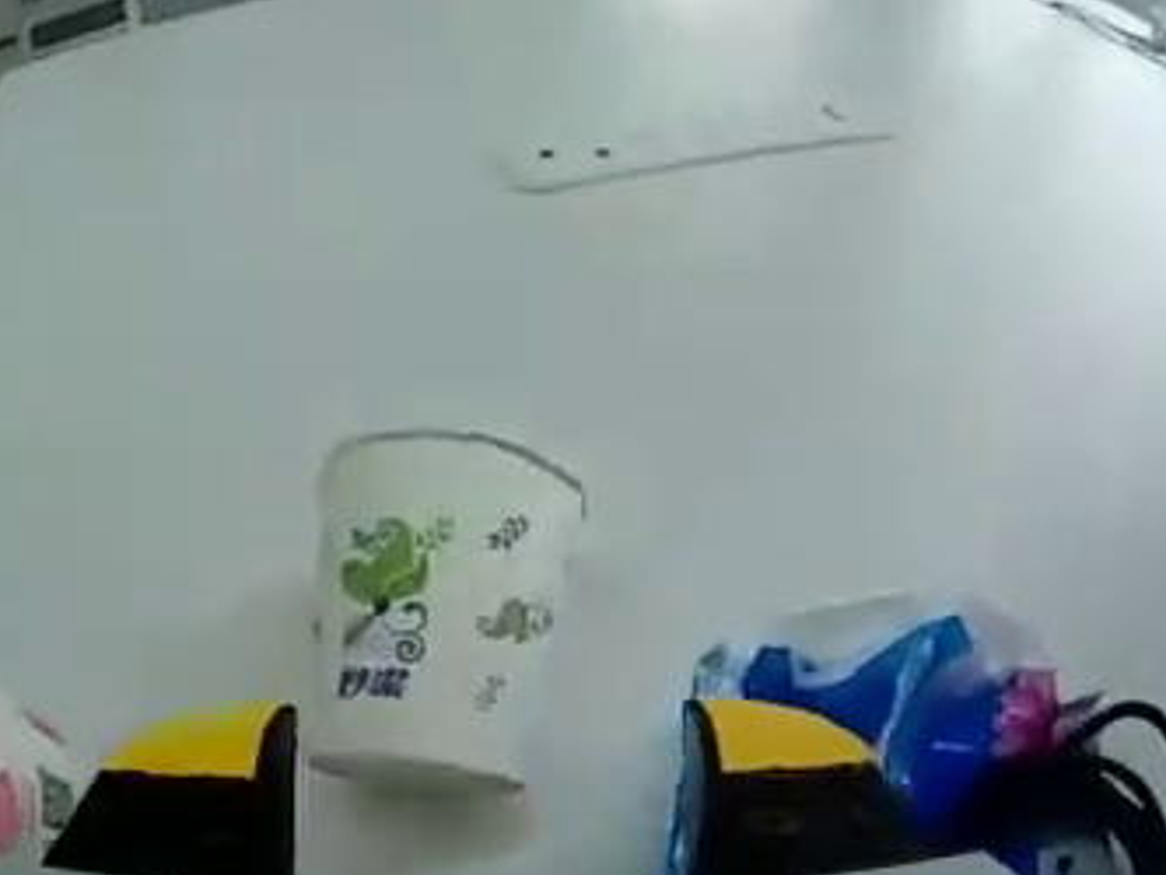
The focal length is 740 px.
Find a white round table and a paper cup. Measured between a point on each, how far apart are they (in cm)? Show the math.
White round table: at (856, 358), depth ≈ 29.0 cm
Paper cup: at (442, 614), depth ≈ 15.4 cm
Offset across the image ≈ 17.8 cm
Depth offset = 29.0 − 15.4 = 13.6 cm
Straight-line distance = √(offset across the image² + depth offset²) = √(17.8² + 13.6²) = 22.4 cm
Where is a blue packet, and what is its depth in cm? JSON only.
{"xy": [863, 708], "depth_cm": 14.3}
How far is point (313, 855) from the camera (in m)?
0.162
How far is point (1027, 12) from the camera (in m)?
0.863
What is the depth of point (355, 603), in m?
0.159
